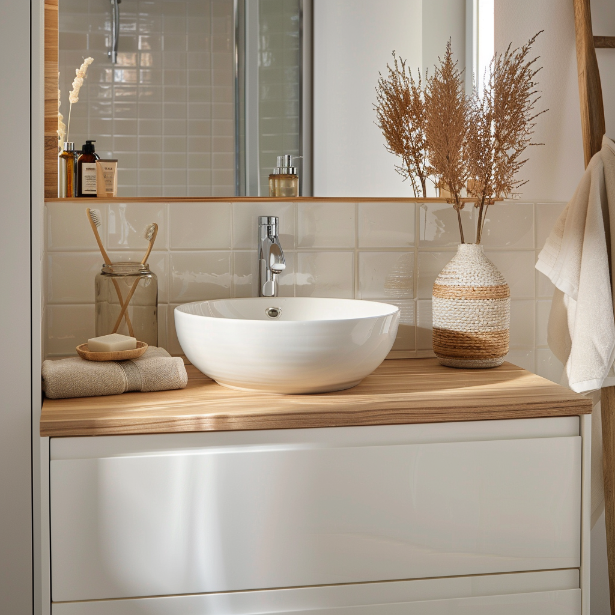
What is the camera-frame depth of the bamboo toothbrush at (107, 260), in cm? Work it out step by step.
Edges: (89, 208), (114, 333)
Physical size across the view: about 24.6 cm
Apparent size = sqrt((114 - 89)^2 + (333 - 208)^2) = 127 px
Focal length: about 620 px
Depth = focal length * physical size / apparent size = 620 * 24.6 / 127 = 120.1 cm
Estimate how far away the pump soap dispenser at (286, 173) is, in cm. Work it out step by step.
Edges: (284, 155), (284, 196)
Physical size across the view: about 9.2 cm
Apparent size = 196 - 155 = 41 px
Depth = focal length * physical size / apparent size = 620 * 9.2 / 41 = 139.1 cm
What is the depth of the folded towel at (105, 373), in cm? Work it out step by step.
Edges: (41, 378), (185, 366)
Physical size across the view: about 23.7 cm
Apparent size = sqrt((185 - 41)^2 + (378 - 366)^2) = 144 px
Depth = focal length * physical size / apparent size = 620 * 23.7 / 144 = 102.0 cm
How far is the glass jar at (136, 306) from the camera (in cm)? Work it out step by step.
Edges: (148, 263), (148, 344)
Physical size across the view: about 15.8 cm
Apparent size = 344 - 263 = 81 px
Depth = focal length * physical size / apparent size = 620 * 15.8 / 81 = 120.9 cm
